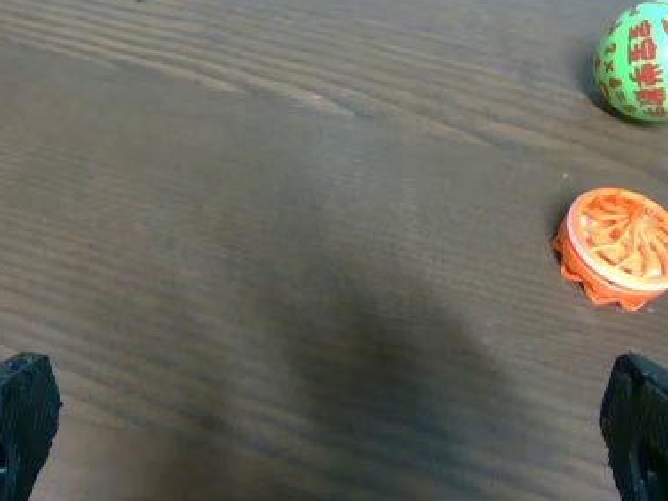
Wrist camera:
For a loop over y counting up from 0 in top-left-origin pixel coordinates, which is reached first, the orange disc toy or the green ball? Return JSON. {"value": "the green ball"}
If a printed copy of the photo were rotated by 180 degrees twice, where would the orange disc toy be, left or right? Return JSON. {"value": "right"}
